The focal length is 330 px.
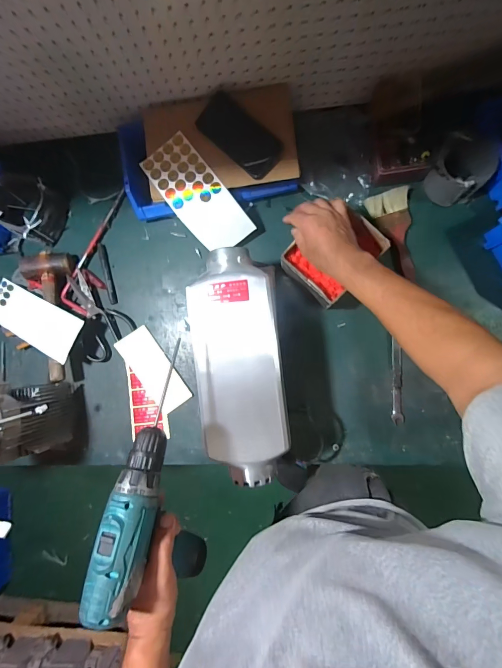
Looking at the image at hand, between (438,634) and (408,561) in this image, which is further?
(408,561)

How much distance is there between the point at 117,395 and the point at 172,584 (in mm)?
453

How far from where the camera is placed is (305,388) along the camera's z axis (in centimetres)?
68.6

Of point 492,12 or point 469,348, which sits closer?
point 469,348

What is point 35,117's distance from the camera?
696mm

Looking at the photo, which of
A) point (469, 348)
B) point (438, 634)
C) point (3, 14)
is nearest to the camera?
point (438, 634)

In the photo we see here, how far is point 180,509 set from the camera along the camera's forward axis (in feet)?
4.546

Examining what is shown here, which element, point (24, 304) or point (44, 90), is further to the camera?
point (24, 304)

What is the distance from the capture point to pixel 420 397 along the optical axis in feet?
2.157

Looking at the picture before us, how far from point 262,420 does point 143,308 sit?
39.2 centimetres

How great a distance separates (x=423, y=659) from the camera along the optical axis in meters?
0.171

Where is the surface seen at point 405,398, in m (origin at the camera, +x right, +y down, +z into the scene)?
(0.313, 0.130, 0.666)

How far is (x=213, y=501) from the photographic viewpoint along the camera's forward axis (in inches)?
55.23

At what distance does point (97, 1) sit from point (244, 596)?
0.782m

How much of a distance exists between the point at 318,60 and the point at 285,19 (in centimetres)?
10.3

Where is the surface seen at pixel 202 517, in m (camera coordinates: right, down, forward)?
(-0.204, 0.772, 1.387)

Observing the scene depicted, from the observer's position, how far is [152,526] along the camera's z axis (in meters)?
0.364

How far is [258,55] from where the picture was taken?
573 mm

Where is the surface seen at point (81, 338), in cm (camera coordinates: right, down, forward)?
(-36.3, 0.9, 70.7)

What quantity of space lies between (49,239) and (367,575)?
0.817 metres

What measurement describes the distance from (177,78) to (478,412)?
0.719 meters

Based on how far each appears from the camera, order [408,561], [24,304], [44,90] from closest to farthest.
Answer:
[408,561]
[44,90]
[24,304]

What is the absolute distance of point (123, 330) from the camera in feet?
2.402
